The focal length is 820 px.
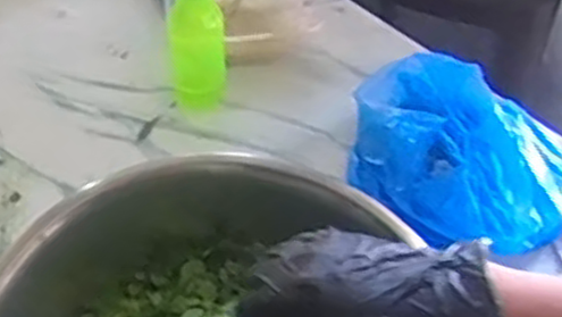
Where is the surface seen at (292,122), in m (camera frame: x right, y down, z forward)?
(0.011, -0.038, 0.882)

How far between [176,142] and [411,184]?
0.806ft

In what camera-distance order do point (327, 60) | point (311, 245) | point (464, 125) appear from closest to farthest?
point (311, 245), point (464, 125), point (327, 60)

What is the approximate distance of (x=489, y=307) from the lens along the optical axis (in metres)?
0.460

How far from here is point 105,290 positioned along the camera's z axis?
2.202ft

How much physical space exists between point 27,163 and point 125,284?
9.29 inches

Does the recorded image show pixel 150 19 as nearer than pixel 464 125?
No

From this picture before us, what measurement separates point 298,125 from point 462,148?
0.564ft

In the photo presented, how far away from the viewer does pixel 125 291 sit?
666 mm

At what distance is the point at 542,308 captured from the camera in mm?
457

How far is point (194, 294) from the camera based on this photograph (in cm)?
66.2

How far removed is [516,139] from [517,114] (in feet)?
0.164

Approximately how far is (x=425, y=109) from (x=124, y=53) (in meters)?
0.347

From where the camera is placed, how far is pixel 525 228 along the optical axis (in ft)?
2.436

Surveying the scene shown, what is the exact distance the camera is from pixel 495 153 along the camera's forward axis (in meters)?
0.804

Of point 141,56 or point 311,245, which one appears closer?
point 311,245

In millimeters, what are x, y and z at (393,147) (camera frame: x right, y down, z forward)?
(104, -10, 804)

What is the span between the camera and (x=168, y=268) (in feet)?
2.219

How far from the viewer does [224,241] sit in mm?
684

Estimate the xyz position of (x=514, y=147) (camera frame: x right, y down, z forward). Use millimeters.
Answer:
(211, -9, 797)

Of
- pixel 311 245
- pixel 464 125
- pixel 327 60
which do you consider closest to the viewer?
pixel 311 245

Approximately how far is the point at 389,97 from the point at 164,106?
0.769ft

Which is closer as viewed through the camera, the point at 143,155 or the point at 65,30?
the point at 143,155
